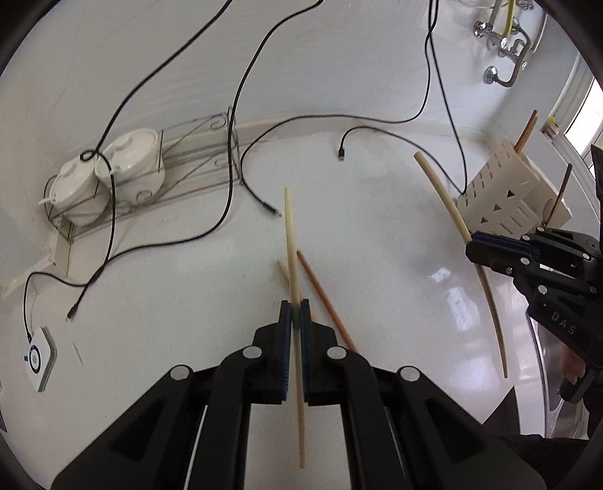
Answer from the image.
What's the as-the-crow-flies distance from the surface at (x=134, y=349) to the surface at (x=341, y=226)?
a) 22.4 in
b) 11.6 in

b

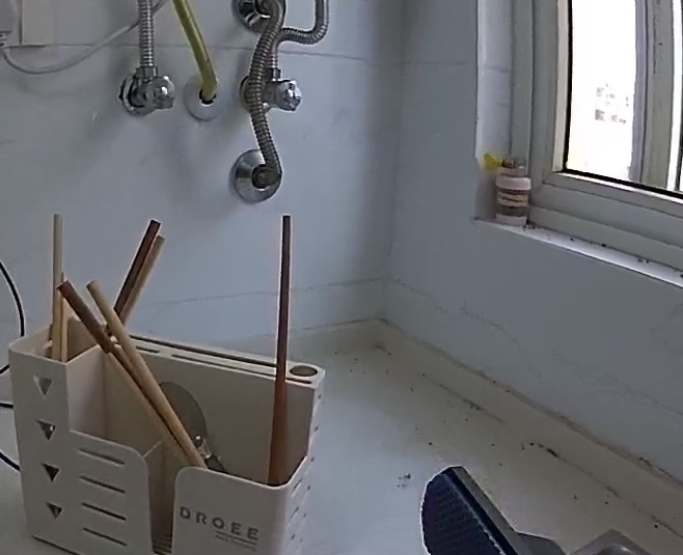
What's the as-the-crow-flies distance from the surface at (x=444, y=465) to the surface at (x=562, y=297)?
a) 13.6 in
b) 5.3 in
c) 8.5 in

c

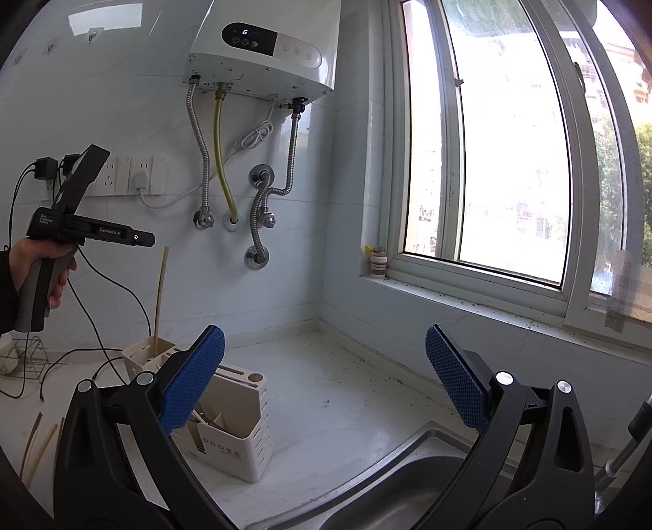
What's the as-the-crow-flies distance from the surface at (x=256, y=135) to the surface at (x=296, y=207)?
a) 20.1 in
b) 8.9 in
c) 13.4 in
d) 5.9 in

b

